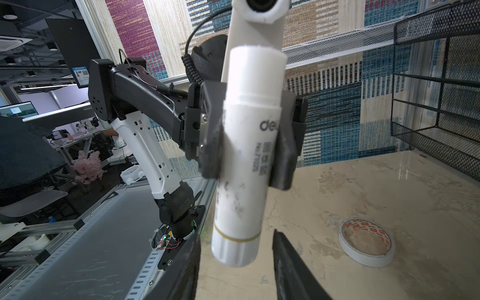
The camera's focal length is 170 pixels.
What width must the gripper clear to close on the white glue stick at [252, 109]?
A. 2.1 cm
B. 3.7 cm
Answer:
A. 2.1 cm
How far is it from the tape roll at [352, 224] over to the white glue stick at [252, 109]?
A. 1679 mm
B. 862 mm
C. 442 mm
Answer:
C. 442 mm
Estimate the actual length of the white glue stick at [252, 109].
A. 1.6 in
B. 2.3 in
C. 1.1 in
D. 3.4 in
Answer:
D. 3.4 in
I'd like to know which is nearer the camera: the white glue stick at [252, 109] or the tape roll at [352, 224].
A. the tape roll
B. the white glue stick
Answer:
B. the white glue stick
